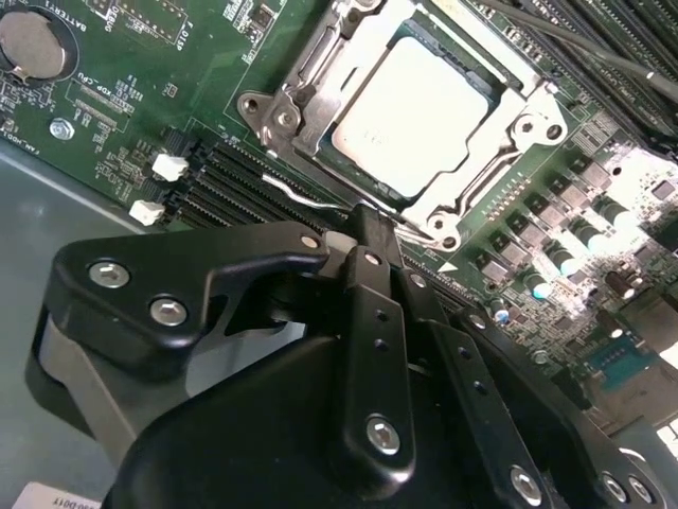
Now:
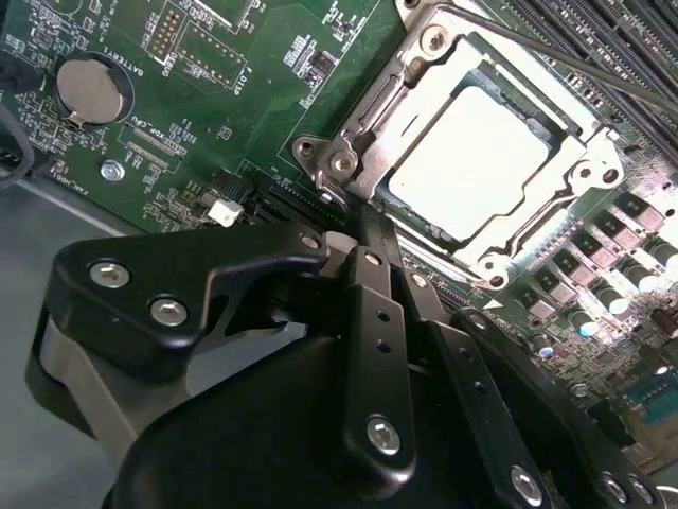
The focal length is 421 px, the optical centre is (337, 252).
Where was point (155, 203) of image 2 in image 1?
[106, 163]
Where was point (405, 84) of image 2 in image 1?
[341, 35]
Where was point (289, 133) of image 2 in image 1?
[234, 89]
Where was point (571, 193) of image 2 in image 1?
[515, 149]
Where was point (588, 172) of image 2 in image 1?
[530, 126]
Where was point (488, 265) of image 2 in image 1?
[438, 224]
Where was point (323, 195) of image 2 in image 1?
[268, 152]
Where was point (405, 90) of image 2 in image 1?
[341, 42]
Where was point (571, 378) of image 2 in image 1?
[531, 344]
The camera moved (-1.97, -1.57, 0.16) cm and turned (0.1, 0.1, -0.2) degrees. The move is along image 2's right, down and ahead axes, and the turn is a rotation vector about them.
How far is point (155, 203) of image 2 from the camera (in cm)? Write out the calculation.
Same point in image 1: (106, 163)
Lens distortion: small
Corrected for the turn = (106, 163) rotated by (-0.1, -0.1, 0.2) degrees = (105, 163)
Parallax in x = 105 - 155 = -50 px
Pixels from centre = 105 - 337 = -232 px
Depth = (focal length · move right - pixels from centre · move ahead) / parallax = (421 · (-1.97) - (-232) · 0.16) / (-50) = (-829.37 - (-37.12)) / (-50) = -792.25 / (-50) = 15.8 cm
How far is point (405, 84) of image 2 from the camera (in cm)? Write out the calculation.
Same point in image 1: (341, 35)
Lens distortion: small
Corrected for the turn = (341, 35) rotated by (-0.1, -0.1, 0.2) degrees = (341, 36)
Parallax in x = 341 - 405 = -64 px
Pixels from centre = 341 - 337 = 4 px
Depth = (focal length · move right - pixels from centre · move ahead) / parallax = (421 · (-1.97) - 4 · 0.16) / (-64) = (-829.37 - 0.64) / (-64) = -830.01 / (-64) = 13.0 cm
